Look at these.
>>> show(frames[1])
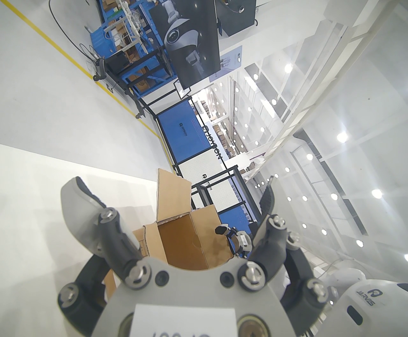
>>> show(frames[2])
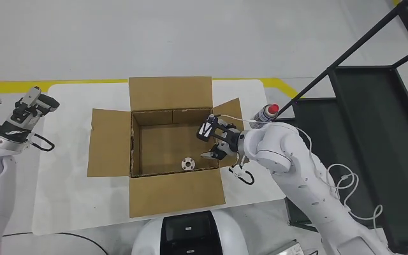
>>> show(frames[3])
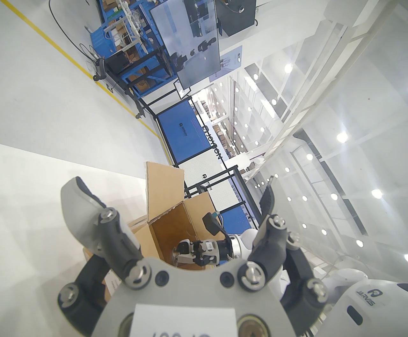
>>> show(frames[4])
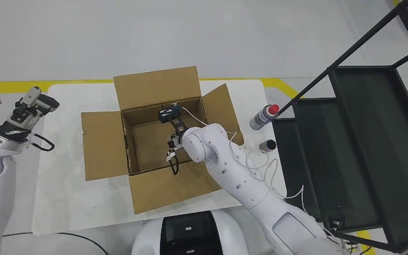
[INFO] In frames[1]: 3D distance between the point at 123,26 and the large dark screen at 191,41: 1.23 metres
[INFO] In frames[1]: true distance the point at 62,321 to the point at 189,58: 2.95 metres
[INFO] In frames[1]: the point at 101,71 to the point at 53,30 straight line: 0.62 metres
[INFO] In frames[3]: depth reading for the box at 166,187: 0.39 metres
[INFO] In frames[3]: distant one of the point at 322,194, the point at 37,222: The point at 322,194
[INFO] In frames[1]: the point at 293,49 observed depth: 3.79 metres
